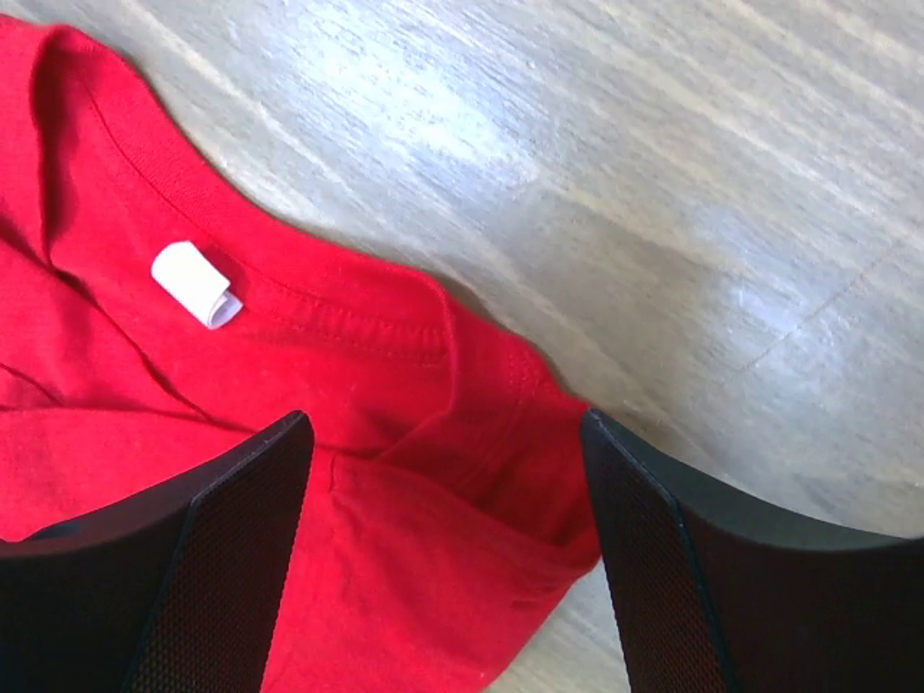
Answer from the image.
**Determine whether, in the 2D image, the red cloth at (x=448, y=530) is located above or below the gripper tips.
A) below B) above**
A)

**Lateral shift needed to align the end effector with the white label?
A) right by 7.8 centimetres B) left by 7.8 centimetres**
B)

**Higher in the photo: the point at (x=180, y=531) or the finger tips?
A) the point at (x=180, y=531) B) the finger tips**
B)

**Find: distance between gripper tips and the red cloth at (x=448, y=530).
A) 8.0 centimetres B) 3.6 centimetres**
B)

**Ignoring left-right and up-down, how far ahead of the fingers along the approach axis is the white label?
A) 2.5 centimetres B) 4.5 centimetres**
B)

